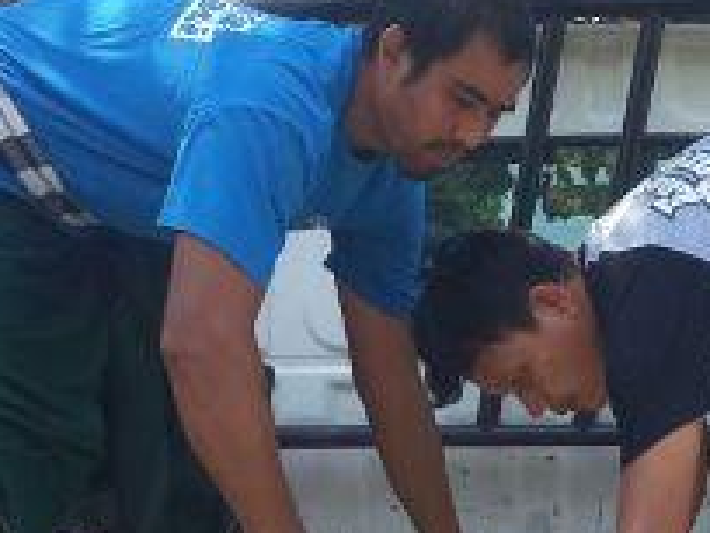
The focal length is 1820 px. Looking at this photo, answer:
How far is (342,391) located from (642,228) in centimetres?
126

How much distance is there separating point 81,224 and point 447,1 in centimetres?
71

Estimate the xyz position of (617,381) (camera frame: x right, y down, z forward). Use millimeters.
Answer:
(361, 157, 2482)

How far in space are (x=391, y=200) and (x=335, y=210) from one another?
0.13 metres

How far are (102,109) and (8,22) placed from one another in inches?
11.9

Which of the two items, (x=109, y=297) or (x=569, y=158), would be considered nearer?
(x=109, y=297)

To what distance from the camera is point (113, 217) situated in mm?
2816

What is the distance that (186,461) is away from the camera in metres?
3.16

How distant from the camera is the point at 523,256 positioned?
102 inches

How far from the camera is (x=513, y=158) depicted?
3923 mm

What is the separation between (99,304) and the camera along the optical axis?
3.06 m

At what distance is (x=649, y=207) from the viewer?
262cm

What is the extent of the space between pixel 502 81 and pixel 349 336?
0.70 m

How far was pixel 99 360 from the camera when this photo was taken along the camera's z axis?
3050mm

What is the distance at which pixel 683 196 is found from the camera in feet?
8.58

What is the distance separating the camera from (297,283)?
3.92 m

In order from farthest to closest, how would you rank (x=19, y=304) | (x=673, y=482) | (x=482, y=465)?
(x=482, y=465), (x=19, y=304), (x=673, y=482)

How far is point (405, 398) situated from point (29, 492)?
2.20ft

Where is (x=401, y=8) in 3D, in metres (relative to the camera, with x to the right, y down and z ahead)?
(0.07, -0.37, 2.65)

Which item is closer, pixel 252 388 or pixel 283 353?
pixel 252 388

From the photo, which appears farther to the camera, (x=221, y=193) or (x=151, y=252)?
(x=151, y=252)

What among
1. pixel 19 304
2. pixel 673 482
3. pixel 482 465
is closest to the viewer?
pixel 673 482

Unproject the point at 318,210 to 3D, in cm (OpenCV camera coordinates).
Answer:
(-6, -9, 291)
